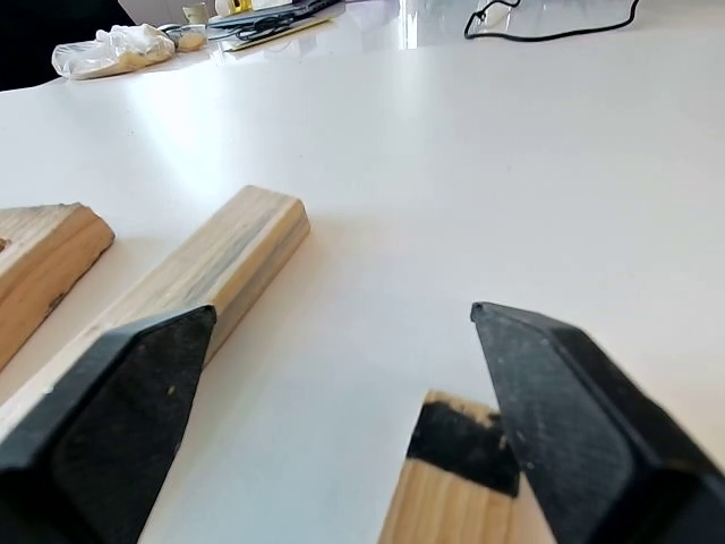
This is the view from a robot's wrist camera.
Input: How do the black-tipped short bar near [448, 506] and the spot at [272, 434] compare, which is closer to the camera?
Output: The black-tipped short bar near [448, 506].
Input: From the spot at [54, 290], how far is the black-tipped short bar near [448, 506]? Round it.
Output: 19cm.
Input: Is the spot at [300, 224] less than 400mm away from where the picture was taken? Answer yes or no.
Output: Yes.
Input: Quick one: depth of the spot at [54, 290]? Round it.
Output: 17cm.
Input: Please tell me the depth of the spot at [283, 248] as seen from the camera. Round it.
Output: 16cm.
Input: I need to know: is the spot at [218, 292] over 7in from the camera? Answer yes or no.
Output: No.
